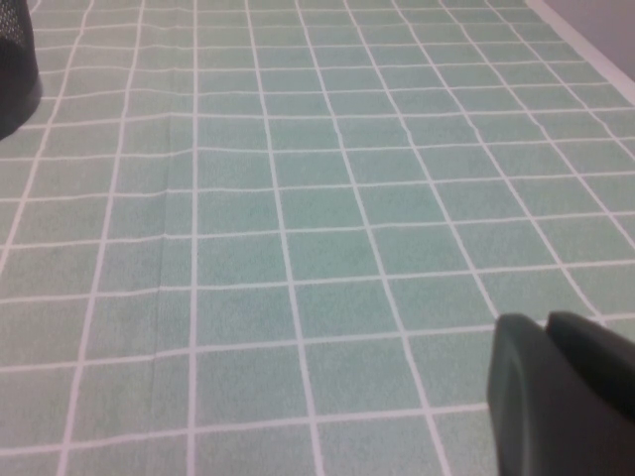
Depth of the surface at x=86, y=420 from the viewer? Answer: 26.2 centimetres
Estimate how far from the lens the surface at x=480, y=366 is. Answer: 29.5 centimetres
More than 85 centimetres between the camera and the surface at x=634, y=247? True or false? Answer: false
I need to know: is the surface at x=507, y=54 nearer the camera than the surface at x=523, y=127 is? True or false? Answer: false
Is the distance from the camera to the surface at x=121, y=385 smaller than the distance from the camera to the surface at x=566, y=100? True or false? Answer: true
